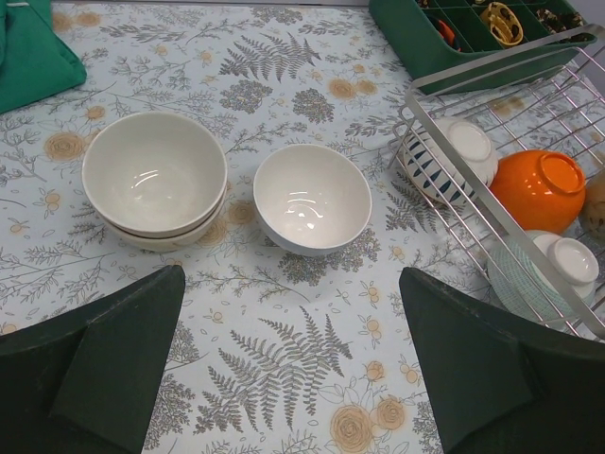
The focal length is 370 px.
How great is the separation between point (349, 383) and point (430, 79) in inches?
12.91

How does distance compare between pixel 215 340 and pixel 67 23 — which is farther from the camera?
pixel 67 23

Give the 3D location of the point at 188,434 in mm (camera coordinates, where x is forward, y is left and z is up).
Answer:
(304, 88, -169)

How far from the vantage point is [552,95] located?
2.041ft

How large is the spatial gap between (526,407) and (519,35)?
66.2cm

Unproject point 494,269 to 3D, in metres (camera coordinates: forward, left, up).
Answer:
(0.395, -0.214, -0.041)

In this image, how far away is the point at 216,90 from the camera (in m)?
0.48

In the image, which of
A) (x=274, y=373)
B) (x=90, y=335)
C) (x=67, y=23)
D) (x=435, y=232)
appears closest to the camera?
(x=90, y=335)

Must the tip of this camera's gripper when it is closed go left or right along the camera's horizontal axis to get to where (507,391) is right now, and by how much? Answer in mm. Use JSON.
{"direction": "right", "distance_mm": 45}

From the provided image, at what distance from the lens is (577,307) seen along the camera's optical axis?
31.2cm

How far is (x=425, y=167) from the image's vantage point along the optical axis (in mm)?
415

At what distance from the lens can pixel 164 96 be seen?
1.490 ft

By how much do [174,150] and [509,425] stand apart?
334mm

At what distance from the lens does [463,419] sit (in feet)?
0.31

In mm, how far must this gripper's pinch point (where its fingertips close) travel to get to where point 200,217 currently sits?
171

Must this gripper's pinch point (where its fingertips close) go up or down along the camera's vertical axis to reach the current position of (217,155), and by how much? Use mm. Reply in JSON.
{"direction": "up", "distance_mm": 84}

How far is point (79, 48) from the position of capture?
0.46 m

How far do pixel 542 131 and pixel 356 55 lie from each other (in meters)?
0.31

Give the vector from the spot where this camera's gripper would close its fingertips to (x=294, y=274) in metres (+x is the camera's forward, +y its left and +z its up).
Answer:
(0.236, -0.001, -0.028)

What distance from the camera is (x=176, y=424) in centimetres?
30.6

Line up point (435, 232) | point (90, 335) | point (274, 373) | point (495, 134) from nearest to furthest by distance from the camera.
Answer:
point (90, 335)
point (274, 373)
point (435, 232)
point (495, 134)

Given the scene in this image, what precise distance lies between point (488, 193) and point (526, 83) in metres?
0.41

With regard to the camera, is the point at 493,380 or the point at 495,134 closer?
the point at 493,380

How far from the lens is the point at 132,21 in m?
0.50

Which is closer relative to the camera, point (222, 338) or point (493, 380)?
point (493, 380)

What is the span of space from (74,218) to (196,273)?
0.439 ft

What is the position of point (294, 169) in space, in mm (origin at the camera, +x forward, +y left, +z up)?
(389, 1, 64)
